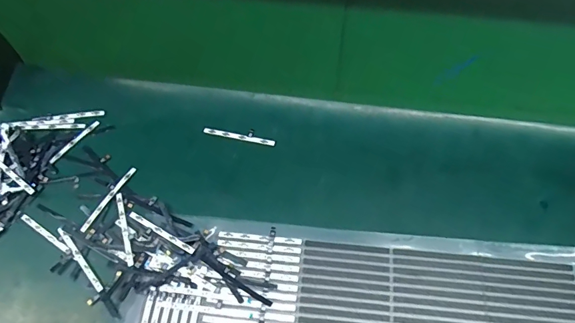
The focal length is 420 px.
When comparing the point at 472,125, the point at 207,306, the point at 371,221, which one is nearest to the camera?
the point at 207,306

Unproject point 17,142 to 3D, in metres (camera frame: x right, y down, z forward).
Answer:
(-0.224, -0.016, 0.350)

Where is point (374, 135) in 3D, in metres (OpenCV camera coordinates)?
(0.071, -0.022, 0.346)

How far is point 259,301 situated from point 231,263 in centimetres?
3.3

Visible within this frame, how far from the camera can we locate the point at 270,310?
282 mm

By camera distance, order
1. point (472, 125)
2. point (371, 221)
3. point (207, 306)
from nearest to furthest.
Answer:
point (207, 306), point (371, 221), point (472, 125)

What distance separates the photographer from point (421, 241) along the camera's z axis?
30.0cm

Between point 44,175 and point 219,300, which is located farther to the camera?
point 44,175

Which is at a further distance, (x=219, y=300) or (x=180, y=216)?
(x=180, y=216)

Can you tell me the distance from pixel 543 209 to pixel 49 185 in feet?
1.248

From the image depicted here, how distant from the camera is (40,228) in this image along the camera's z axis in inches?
12.45

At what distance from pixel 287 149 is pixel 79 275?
0.583 feet

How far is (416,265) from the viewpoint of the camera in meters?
0.294

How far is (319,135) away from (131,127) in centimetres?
15.6

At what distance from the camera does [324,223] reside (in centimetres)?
31.4

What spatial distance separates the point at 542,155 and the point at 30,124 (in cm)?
41.9

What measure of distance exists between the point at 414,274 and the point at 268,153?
142 mm

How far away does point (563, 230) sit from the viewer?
304 mm

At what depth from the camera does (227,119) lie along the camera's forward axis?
1.154 ft

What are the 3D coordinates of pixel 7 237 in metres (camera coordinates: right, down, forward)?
(-0.210, 0.057, 0.317)

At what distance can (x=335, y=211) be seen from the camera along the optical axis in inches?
12.54

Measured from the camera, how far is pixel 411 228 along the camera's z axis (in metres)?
0.307
